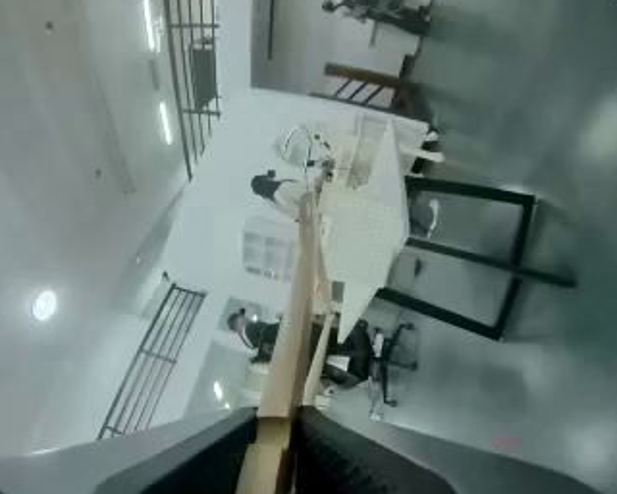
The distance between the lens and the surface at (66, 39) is 3.49 m.
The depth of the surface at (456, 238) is 1.94 m.
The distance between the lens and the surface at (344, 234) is 0.72 m.
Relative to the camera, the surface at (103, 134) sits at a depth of 5.13 m.
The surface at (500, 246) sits 1.39 m from the camera.
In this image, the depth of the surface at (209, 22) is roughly 3.56 m.
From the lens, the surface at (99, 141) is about 5.09 m away.
